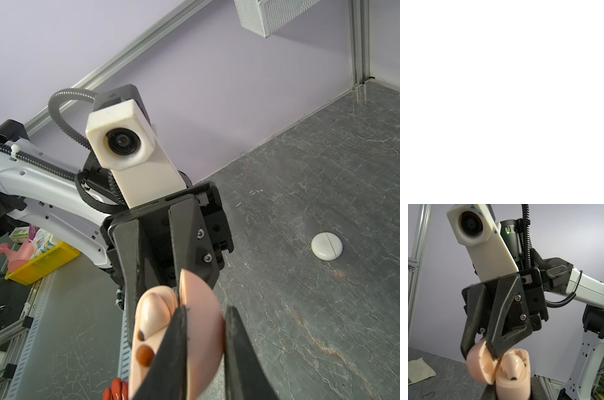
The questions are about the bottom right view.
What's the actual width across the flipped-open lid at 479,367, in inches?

around 0.6 inches

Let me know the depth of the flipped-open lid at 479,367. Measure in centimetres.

around 7.9 centimetres

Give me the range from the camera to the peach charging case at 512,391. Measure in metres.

around 0.073 metres

